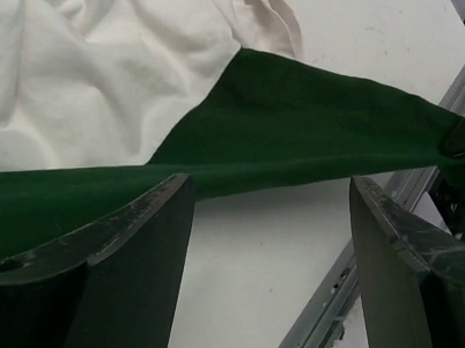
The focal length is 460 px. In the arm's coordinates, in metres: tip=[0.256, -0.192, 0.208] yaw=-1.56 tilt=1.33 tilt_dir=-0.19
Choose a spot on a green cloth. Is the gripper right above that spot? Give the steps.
Green cloth: pixel (295, 131)
Going straight down, the gripper lands at: (88, 247)
Offset right in the image: about 0.121 m
Offset up in the image: about 0.091 m
Image right, in the arm's axes = (cos(yaw), sin(yaw)) = (cos(-1.56), sin(-1.56)) = (0.011, -1.000)
Image up, in the arm's axes = (-sin(yaw), cos(yaw)) = (1.000, 0.011)
Move = offset right * image right + offset up * image up = 0.121 * (0.011, -1.000) + 0.091 * (1.000, 0.011) = (0.092, -0.120) m
Goal = tip + move = (0.256, -0.192) + (0.092, -0.120) = (0.348, -0.312) m
Length of the move = sqrt(0.092^2 + (-0.120)^2) = 0.151 m
Lined up (within 0.02 m)? 0.151 >= 0.02, so no
